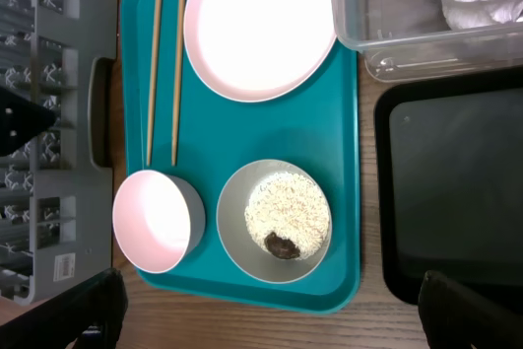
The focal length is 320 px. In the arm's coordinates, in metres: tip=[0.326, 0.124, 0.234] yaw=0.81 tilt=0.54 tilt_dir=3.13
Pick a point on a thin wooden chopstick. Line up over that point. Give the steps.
Thin wooden chopstick: pixel (180, 34)
Spot straight below the gripper: (363, 198)
Offset right in the picture ≈ -0.223 m
Offset up in the picture ≈ 0.191 m
Picture right, in the arm's axes = (cos(yaw), sin(yaw)) = (cos(0.81), sin(0.81)) = (0.689, 0.724)
Picture up, in the arm's axes = (-sin(yaw), cos(yaw)) = (-0.724, 0.689)
Move = offset right × picture right + offset up × picture up = -0.223 × (0.689, 0.724) + 0.191 × (-0.724, 0.689) = (-0.292, -0.030) m
Target = tip + move = (0.326, 0.124) + (-0.292, -0.030) = (0.034, 0.094) m
Length of the move = √((-0.292)² + (-0.030)²) = 0.294 m
Already lined up (within 0.02 m)? 0.294 ≥ 0.02, so no
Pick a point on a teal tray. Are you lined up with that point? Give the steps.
Teal tray: pixel (296, 128)
Spot straight below the gripper: (363, 198)
Offset right in the picture ≈ -0.071 m
Offset up in the picture ≈ 0.069 m
Picture right, in the arm's axes = (cos(yaw), sin(yaw)) = (cos(0.81), sin(0.81)) = (0.689, 0.724)
Picture up, in the arm's axes = (-sin(yaw), cos(yaw)) = (-0.724, 0.689)
Move = offset right × picture right + offset up × picture up = -0.071 × (0.689, 0.724) + 0.069 × (-0.724, 0.689) = (-0.099, -0.004) m
Target = tip + move = (0.326, 0.124) + (-0.099, -0.004) = (0.227, 0.120) m
Length of the move = √((-0.099)² + (-0.004)²) = 0.099 m
Lined up (within 0.02 m)? 0.099 ≥ 0.02, so no
